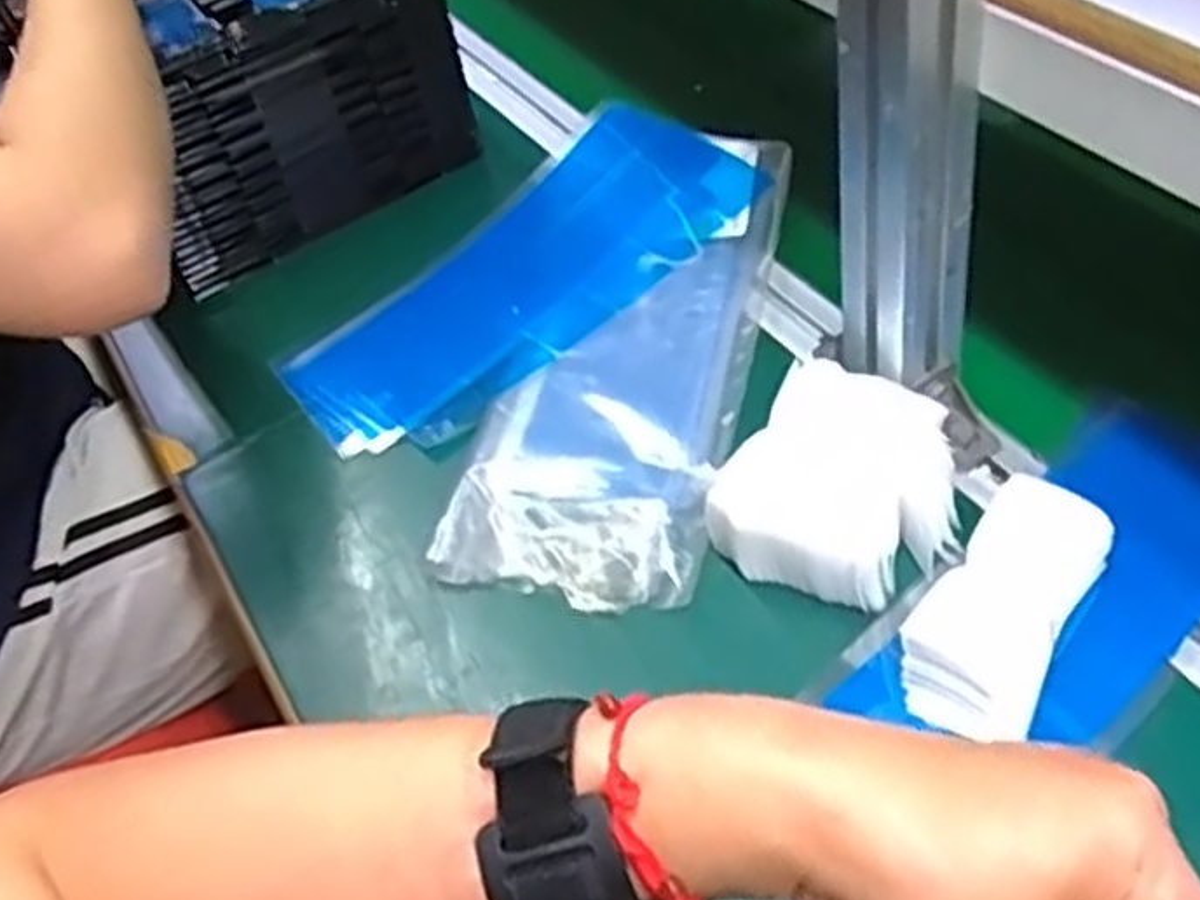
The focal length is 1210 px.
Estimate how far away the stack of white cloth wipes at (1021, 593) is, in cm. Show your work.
Endpoints: (1053, 483), (938, 731)
Real span ≈ 11.0 cm
Apparent span = √((1053 − 938)² + (731 − 483)²) = 273 px
Depth = focal length × real span ÷ apparent span = 1210 × 11.0 ÷ 273 = 48.8 cm
